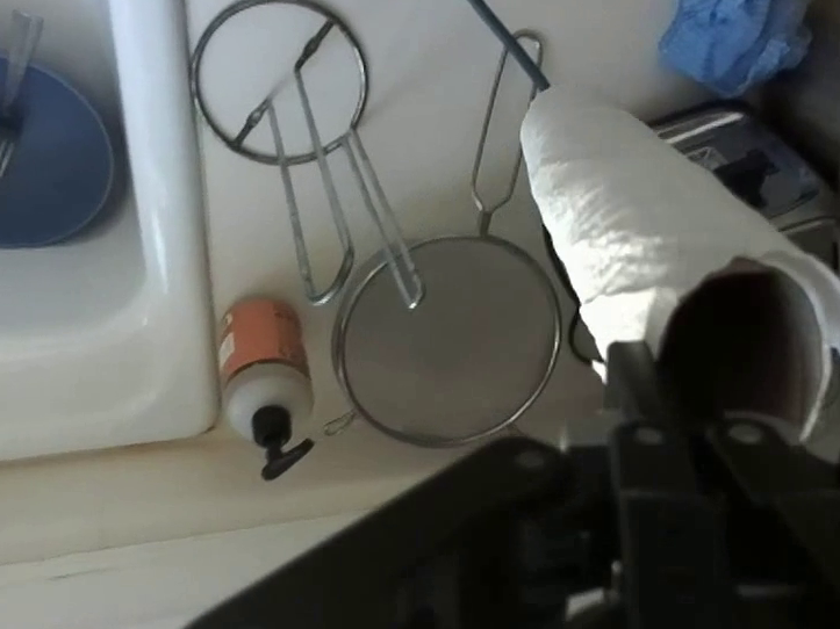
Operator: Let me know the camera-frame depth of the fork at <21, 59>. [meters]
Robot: 0.660 m
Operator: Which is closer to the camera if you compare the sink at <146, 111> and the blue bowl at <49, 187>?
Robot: The sink
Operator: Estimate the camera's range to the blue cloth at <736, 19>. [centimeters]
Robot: 64.5 cm
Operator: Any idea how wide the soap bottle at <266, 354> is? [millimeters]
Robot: 64 mm
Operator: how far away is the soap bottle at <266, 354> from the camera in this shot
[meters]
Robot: 0.653 m
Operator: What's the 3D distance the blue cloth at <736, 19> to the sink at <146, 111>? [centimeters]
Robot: 43.4 cm
